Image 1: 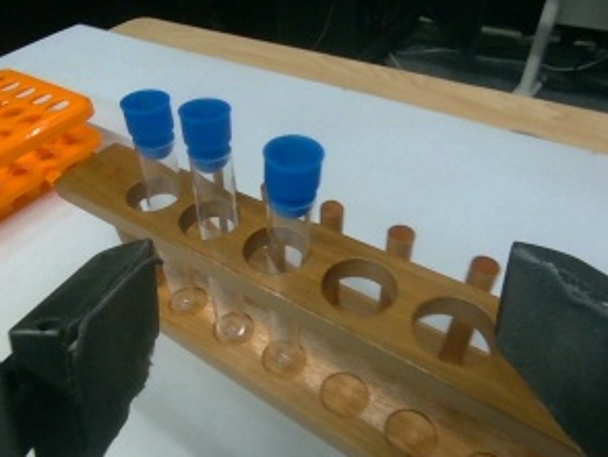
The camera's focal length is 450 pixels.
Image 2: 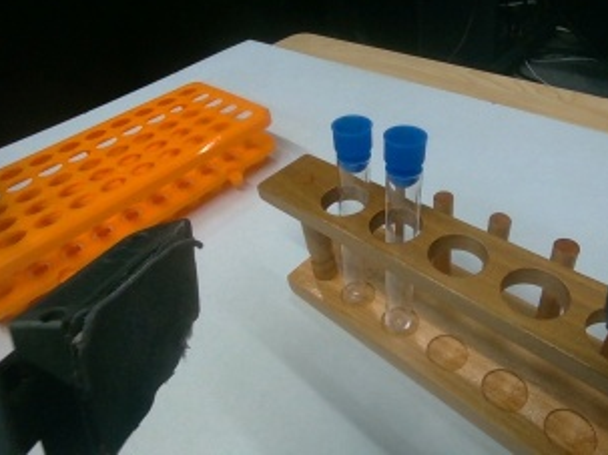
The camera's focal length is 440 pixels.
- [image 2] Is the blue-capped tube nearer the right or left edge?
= right
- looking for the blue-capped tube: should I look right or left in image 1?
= left
